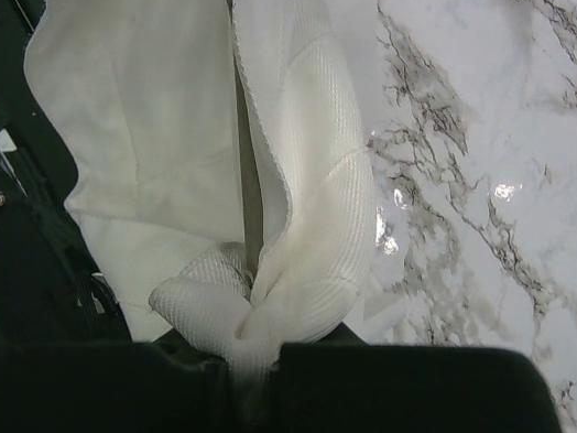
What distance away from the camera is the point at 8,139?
0.998ft

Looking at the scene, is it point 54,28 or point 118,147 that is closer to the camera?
point 54,28

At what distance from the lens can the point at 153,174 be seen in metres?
0.19

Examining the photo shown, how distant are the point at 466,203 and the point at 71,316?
30.6 cm

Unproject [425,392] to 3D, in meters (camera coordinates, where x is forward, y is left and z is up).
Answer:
(0.032, -0.010, -0.013)

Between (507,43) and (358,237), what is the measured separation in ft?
0.97

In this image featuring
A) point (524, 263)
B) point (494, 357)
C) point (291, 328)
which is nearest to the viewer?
point (494, 357)

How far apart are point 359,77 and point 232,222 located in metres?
0.19

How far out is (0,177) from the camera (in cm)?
30.5

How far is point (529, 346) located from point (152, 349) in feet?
1.24

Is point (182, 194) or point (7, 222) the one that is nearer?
point (182, 194)

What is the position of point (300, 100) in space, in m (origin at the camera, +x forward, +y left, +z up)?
(0.107, -0.003, 0.029)

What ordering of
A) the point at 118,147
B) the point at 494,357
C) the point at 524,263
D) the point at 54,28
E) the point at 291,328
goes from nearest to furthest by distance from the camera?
the point at 494,357, the point at 291,328, the point at 54,28, the point at 118,147, the point at 524,263

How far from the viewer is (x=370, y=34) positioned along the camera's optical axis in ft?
1.02

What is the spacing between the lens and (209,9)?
0.17 m

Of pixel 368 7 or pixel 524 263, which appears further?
pixel 524 263

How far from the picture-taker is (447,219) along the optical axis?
1.073 ft

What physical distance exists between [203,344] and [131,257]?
10.2cm

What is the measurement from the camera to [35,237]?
310 millimetres

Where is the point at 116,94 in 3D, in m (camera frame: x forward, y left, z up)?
(0.189, 0.076, 0.054)

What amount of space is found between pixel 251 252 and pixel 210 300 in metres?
0.02

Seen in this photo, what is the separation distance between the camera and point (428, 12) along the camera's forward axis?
0.31 meters

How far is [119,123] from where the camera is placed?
7.71 inches
